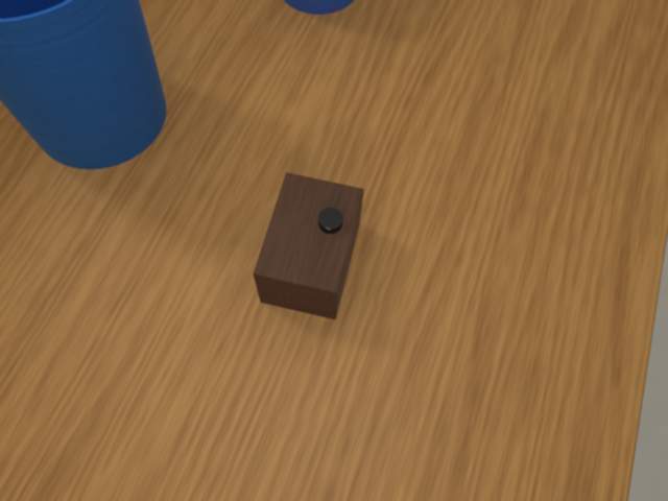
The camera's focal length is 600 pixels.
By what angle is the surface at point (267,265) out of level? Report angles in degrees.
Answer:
0°
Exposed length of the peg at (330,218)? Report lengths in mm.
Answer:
6 mm
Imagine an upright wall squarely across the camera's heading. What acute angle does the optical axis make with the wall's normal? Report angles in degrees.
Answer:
64°
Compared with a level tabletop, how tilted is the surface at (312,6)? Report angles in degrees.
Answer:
81°
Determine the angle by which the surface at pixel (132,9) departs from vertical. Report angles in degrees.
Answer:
2°
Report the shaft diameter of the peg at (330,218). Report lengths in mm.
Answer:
15 mm
